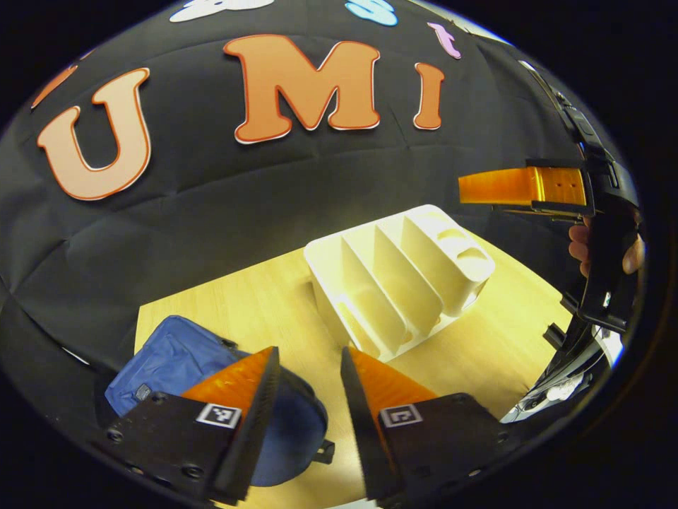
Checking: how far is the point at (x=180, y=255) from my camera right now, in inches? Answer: 19.7 inches
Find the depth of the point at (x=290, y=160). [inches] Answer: 19.6 inches
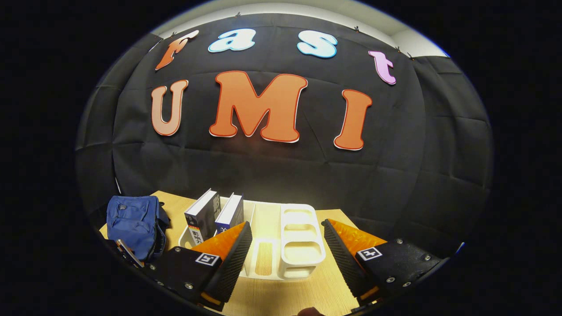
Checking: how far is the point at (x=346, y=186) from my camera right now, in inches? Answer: 23.8 inches
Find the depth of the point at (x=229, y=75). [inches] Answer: 16.8 inches
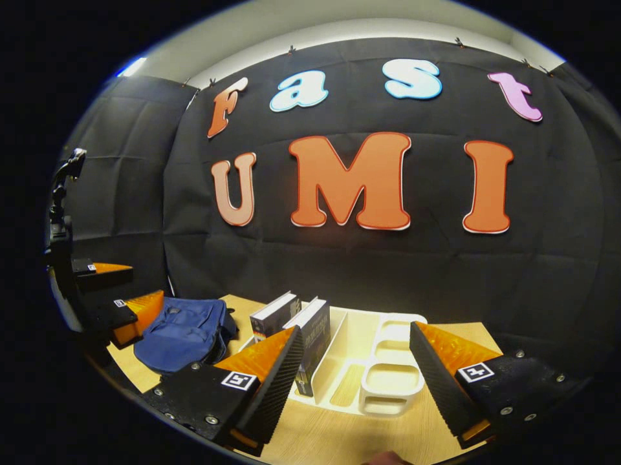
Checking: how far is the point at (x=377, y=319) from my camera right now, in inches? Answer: 15.6 inches
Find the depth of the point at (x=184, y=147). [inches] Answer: 30.7 inches
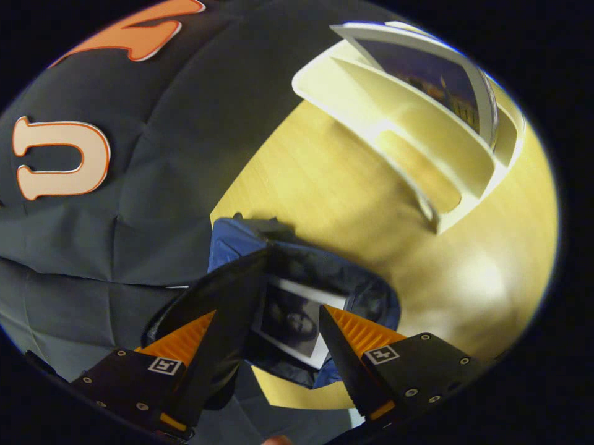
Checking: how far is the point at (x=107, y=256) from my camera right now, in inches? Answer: 16.1 inches
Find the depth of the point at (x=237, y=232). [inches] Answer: 13.2 inches
